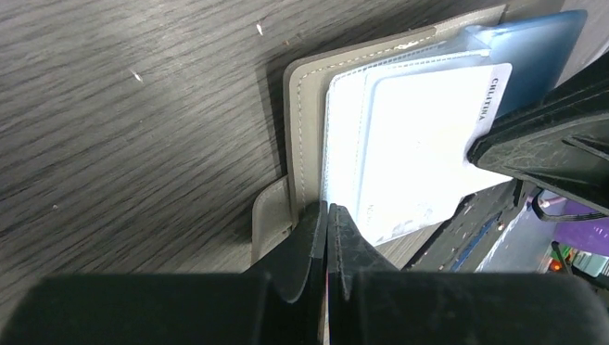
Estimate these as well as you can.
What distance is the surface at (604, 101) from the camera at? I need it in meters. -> 0.143
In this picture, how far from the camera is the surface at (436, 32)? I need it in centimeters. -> 13.7
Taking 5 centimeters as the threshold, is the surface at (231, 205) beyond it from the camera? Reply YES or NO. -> YES
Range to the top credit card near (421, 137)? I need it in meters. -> 0.149
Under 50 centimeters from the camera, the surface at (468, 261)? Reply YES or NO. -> YES
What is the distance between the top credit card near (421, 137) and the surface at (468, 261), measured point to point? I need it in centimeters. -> 23.1
